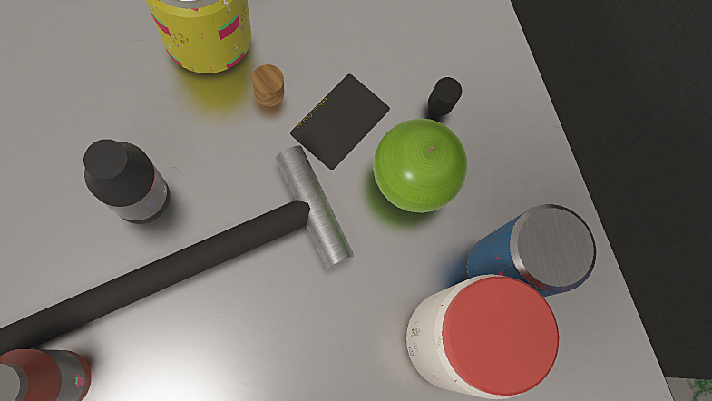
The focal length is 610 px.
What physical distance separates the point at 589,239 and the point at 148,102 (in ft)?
1.312

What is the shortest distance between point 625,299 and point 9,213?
1.824 feet

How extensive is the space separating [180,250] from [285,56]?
0.212m

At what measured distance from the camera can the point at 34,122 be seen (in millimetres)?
548

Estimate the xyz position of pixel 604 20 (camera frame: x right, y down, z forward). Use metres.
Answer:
(0.367, -0.266, 0.892)

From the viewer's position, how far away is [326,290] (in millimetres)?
537

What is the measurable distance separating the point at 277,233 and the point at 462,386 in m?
0.204

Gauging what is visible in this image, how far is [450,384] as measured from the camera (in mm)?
442

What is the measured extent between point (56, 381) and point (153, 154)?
21.1 cm

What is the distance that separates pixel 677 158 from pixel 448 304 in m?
0.560

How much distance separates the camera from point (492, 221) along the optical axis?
22.40 inches

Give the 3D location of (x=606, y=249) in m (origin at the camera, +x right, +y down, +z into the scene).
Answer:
(0.238, 0.046, 0.574)

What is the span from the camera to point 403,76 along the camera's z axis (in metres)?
0.596

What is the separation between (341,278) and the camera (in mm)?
541

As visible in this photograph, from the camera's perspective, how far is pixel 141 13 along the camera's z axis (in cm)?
58.5

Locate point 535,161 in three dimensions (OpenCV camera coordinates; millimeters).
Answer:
(175, -38, 589)

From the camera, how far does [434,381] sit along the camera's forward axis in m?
0.490

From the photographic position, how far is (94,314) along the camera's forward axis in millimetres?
493
